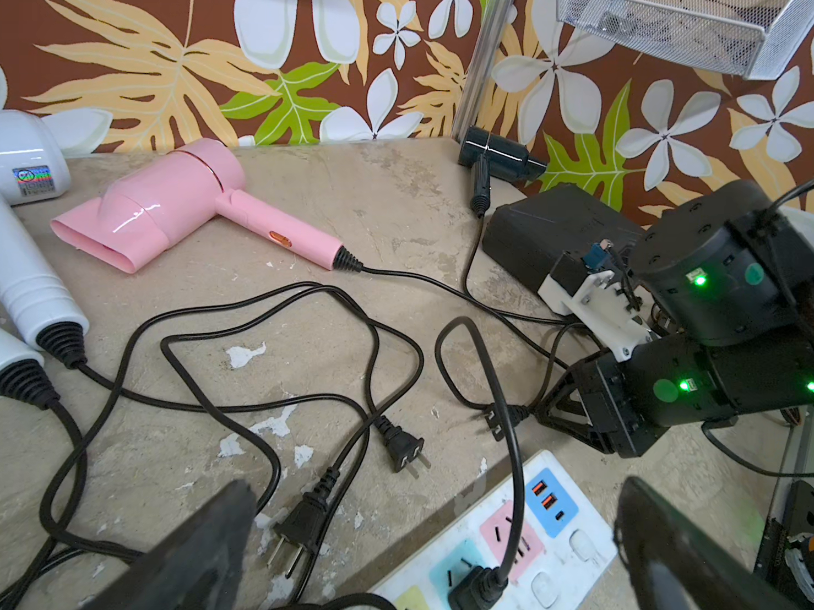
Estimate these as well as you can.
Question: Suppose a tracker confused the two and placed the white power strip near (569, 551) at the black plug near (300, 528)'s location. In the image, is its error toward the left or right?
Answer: Left.

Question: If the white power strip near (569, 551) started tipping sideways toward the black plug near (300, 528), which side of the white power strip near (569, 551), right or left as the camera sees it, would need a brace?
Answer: Left.

